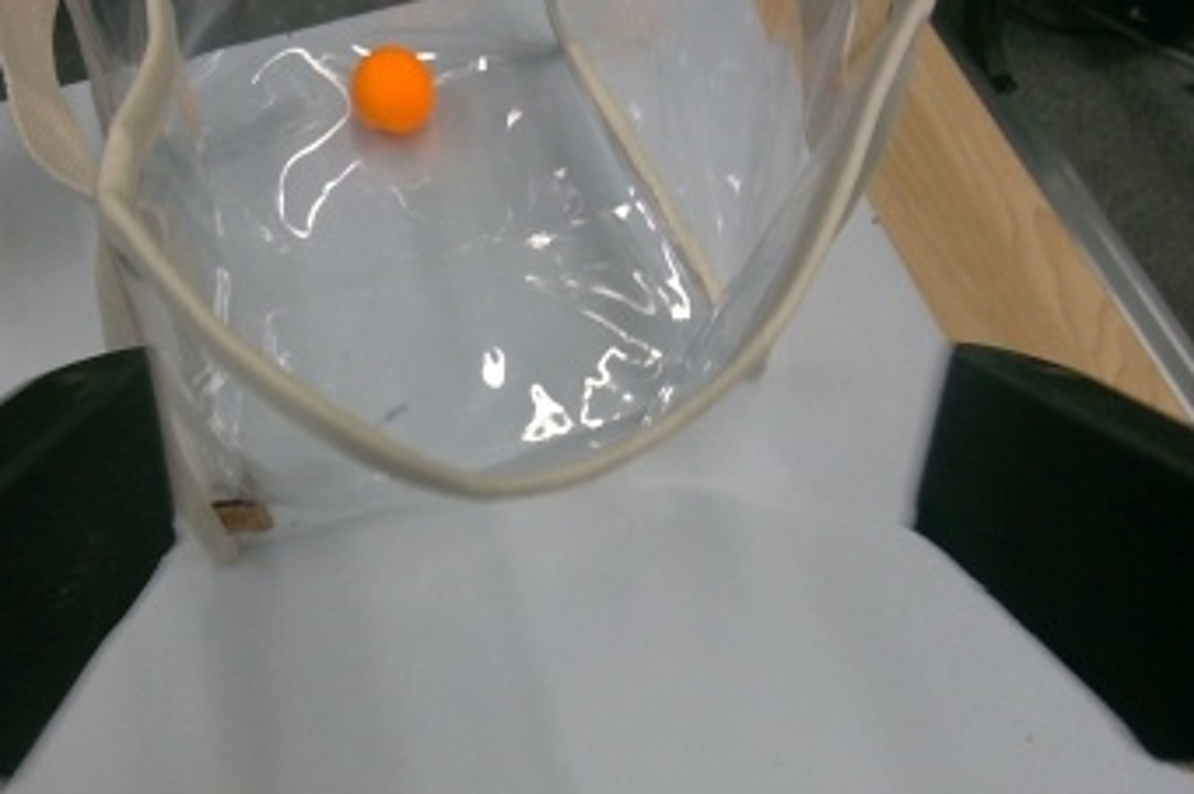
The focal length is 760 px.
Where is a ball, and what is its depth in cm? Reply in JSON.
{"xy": [393, 92], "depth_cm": 36.1}
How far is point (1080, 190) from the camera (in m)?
1.061
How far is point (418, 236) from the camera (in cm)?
36.4
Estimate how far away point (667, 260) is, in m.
0.356
